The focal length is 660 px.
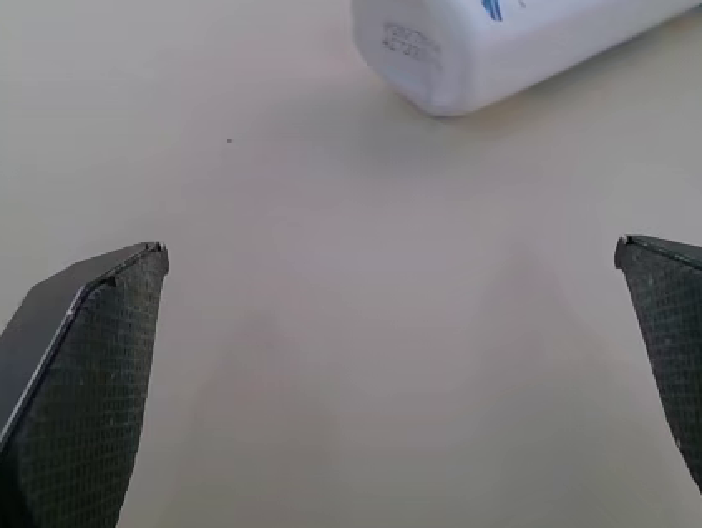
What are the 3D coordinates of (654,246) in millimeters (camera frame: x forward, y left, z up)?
(92, -42, 2)

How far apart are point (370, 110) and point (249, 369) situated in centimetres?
8.6

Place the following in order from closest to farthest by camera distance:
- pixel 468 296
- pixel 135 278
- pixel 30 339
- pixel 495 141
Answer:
pixel 30 339
pixel 135 278
pixel 468 296
pixel 495 141

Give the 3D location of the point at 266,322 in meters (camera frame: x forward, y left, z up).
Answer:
(0.115, 0.015, -0.010)

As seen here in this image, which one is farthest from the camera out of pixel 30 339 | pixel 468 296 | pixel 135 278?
pixel 468 296

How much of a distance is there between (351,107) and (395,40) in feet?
0.067

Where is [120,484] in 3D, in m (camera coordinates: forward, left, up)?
(0.076, 0.027, -0.025)

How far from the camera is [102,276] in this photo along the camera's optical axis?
0.078 meters

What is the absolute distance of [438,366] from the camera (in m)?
0.110

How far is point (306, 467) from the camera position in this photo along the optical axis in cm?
9.7

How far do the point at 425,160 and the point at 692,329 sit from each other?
83 mm

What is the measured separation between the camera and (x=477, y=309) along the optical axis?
0.383 feet

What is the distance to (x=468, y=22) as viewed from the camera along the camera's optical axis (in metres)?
0.146

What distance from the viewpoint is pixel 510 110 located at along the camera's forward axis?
0.547ft

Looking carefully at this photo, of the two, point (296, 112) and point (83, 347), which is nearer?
point (83, 347)

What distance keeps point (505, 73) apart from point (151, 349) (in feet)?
0.359

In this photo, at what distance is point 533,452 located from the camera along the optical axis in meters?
0.093

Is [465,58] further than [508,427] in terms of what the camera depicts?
Yes

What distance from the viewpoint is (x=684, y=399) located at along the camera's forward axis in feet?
0.274

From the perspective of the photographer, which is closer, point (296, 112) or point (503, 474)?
point (503, 474)

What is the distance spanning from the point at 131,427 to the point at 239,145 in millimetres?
93

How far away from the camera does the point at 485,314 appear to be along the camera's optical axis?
11.6 cm
